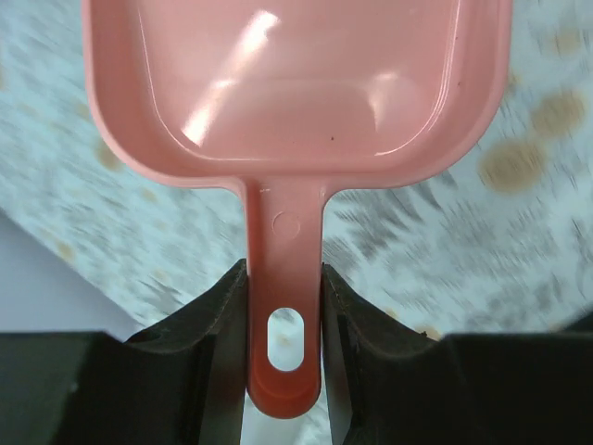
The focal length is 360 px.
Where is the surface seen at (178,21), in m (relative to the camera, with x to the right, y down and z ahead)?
(-0.041, -0.075, 0.133)

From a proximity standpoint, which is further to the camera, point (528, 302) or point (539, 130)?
point (528, 302)

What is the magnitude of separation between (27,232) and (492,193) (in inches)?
26.23

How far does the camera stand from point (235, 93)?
13.9 cm

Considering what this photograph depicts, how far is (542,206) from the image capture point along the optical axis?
10.09 inches

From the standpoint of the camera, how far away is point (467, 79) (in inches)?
4.67

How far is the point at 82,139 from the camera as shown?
437mm

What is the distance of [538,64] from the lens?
22.5 cm

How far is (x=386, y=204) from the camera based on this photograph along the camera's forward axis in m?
0.306

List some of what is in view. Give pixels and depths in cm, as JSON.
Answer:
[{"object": "pink plastic dustpan", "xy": [296, 83], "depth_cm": 13.5}]

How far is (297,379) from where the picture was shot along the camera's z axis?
0.410 feet

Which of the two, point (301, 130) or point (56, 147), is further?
point (56, 147)

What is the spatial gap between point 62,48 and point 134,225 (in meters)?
0.211

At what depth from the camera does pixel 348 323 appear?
0.085 metres

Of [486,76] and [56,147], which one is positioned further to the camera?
[56,147]

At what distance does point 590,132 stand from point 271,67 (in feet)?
0.717

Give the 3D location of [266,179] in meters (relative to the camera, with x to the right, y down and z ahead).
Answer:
(-0.007, -0.015, 0.118)

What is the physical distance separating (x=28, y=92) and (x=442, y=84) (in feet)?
1.657
